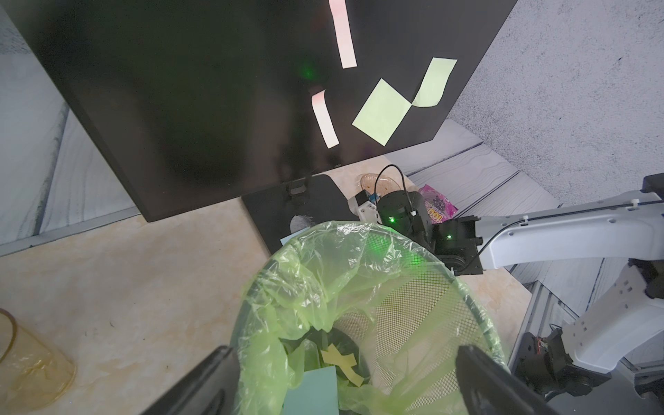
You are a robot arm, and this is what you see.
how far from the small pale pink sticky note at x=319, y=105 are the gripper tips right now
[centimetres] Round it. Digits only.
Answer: 28
